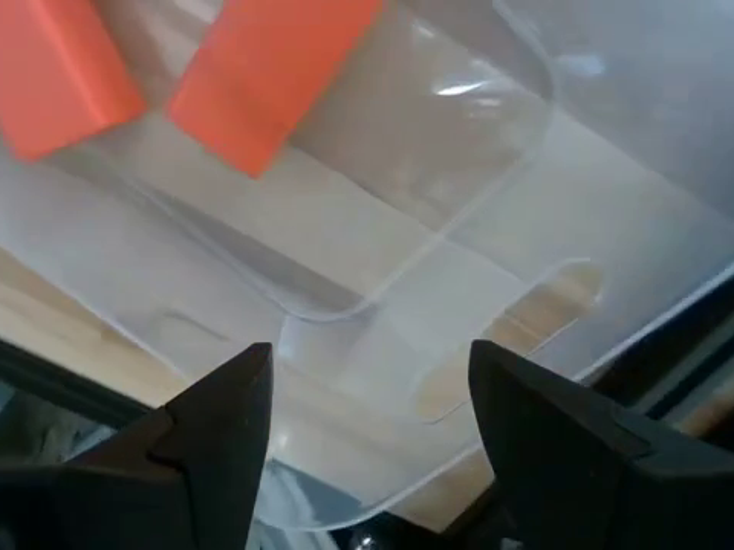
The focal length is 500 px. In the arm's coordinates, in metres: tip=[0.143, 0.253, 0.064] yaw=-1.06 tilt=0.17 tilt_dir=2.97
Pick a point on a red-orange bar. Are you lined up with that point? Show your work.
Red-orange bar: at (31, 46)
Spot straight below the gripper: (384, 229)
Offset right in the image: about -0.088 m
Offset up in the image: about 0.062 m
Image right, in the arm's axes = (cos(yaw), sin(yaw)) = (cos(-1.06), sin(-1.06)) = (0.489, -0.872)
Image up, in the arm's axes = (-sin(yaw), cos(yaw)) = (0.872, 0.489)
Move = offset right * image right + offset up * image up = -0.088 * (0.489, -0.872) + 0.062 * (0.872, 0.489) = (0.011, 0.107) m
New position = tip + move = (0.143, 0.253) + (0.011, 0.107) = (0.154, 0.360) m
Distance to move = sqrt(0.011^2 + 0.107^2) = 0.108 m
Lined up (within 0.02 m)? 0.108 >= 0.02, so no
